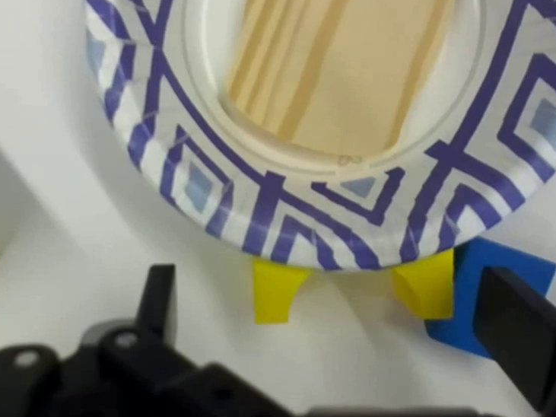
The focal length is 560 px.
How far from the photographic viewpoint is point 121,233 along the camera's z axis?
196mm

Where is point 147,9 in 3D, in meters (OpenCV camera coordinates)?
(-0.039, -0.059, 0.165)

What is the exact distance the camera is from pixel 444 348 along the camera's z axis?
206mm

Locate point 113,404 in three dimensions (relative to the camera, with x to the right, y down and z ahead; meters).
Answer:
(-0.033, 0.039, 0.109)

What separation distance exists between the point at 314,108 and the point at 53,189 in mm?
96

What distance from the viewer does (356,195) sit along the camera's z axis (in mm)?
184

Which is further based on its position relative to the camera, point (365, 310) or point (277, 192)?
point (365, 310)

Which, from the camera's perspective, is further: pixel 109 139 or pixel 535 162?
pixel 109 139

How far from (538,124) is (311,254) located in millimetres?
74

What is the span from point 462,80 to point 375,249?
69 mm

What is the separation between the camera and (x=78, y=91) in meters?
0.191

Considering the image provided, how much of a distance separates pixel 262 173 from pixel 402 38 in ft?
0.207

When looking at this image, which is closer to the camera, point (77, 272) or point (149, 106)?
point (149, 106)

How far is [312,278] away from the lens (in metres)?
0.201

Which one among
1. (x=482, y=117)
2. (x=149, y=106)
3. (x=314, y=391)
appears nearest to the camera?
(x=149, y=106)

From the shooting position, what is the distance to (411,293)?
17.6 cm

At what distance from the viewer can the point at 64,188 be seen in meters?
0.194

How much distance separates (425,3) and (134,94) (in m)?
0.099

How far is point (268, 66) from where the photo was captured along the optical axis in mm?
187

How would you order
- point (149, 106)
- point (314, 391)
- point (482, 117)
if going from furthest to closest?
point (314, 391)
point (482, 117)
point (149, 106)

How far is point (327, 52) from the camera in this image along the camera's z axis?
0.187 meters

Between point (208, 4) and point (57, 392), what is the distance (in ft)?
0.438

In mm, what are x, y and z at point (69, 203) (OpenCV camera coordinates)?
(-75, -2, 195)
